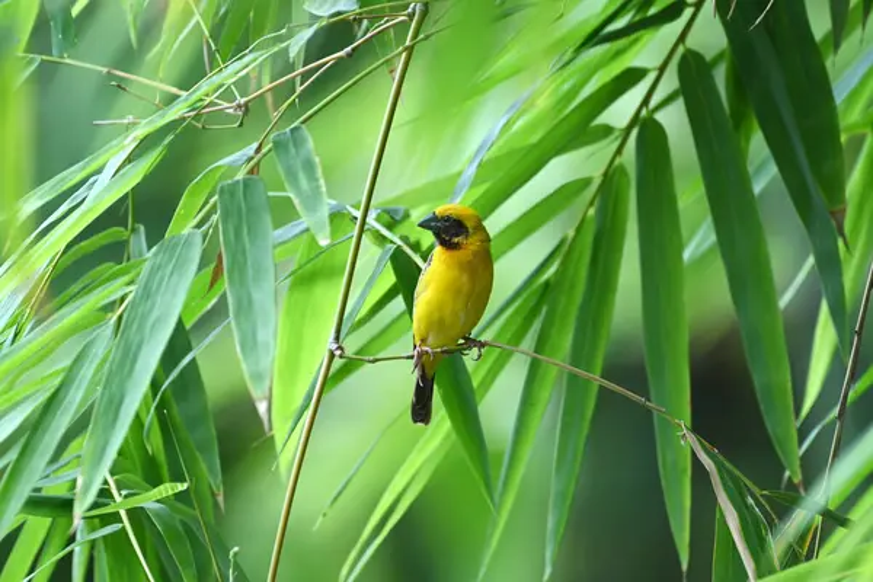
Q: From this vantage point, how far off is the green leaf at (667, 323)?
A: 101.8 cm.
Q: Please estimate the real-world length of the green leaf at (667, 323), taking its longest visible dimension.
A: It's about 25.7 cm long.
